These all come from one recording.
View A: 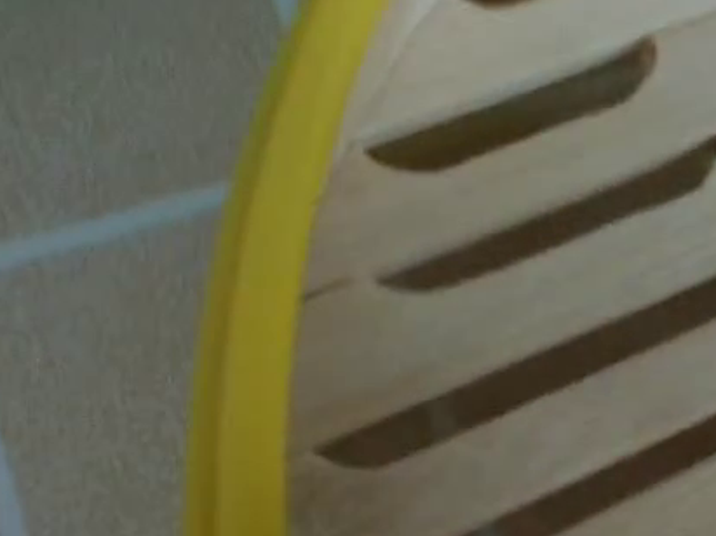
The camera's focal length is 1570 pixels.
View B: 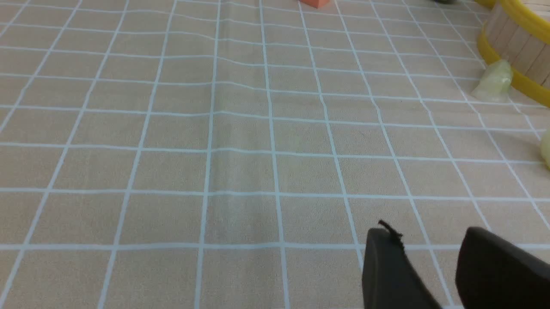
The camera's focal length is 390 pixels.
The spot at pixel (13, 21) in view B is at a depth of 14.5 inches.
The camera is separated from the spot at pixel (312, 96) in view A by 5.6 inches.
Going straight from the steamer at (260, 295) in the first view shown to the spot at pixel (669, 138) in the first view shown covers 2.7 inches.
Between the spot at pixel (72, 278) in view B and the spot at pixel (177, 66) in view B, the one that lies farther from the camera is the spot at pixel (177, 66) in view B.
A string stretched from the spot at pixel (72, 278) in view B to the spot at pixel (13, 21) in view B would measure 11.4 inches.
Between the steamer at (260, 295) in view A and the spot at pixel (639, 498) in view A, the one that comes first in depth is the steamer at (260, 295) in view A.
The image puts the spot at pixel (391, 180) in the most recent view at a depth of 11.2 inches.
